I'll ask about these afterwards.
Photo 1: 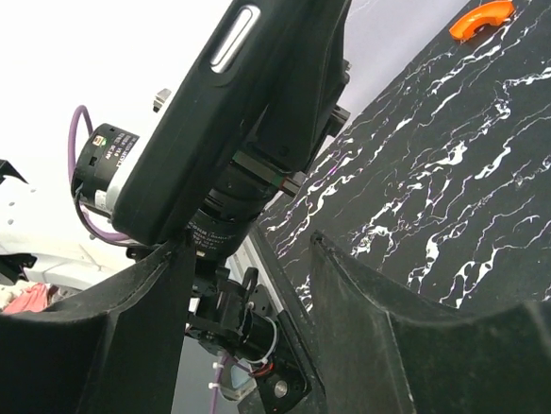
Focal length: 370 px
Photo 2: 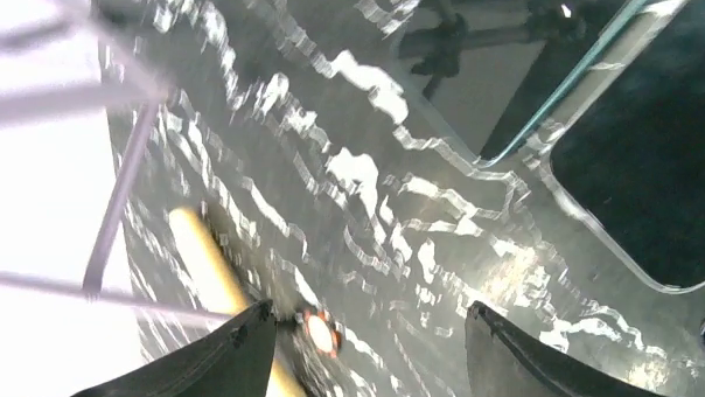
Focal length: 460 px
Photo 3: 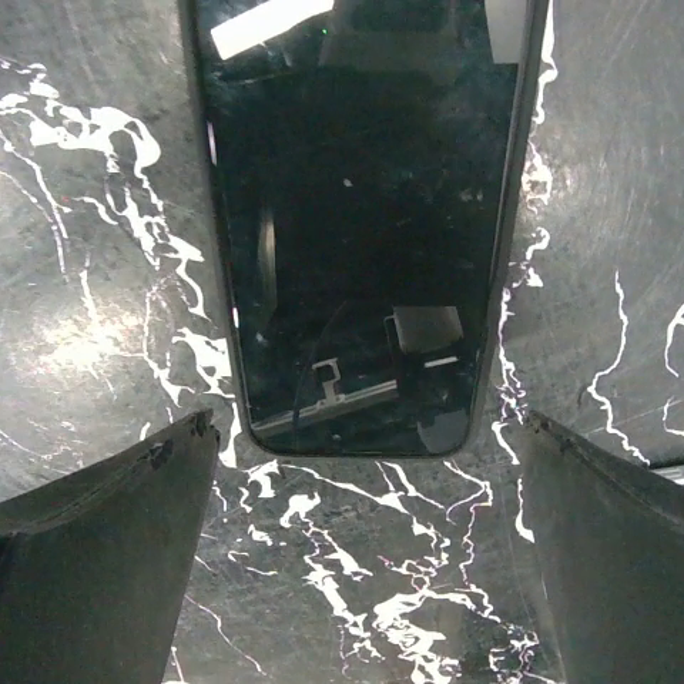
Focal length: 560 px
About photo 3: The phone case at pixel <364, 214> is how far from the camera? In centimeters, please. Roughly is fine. 14 centimetres
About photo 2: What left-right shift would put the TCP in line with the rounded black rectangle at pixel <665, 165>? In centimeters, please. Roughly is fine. Right 10 centimetres
